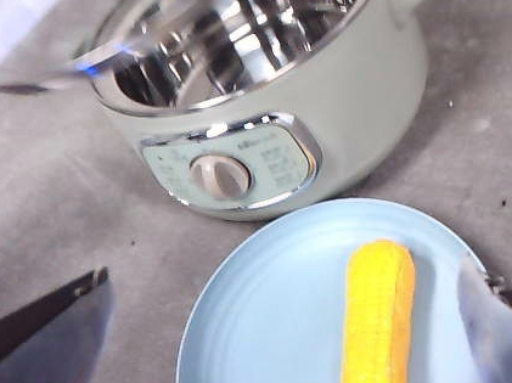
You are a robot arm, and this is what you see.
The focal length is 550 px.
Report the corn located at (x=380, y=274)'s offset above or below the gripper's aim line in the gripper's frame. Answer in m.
Down: 0.097 metres.
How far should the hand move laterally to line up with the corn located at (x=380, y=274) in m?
Right: 0.054 metres.
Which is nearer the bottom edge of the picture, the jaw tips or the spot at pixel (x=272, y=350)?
The spot at pixel (x=272, y=350).
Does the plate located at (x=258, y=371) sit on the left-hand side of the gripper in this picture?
Yes.
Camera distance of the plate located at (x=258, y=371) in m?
Around 0.349 metres.
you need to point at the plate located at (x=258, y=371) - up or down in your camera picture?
Down.
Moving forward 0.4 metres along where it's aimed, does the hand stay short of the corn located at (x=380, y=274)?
No.
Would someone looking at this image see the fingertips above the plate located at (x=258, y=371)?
Yes.
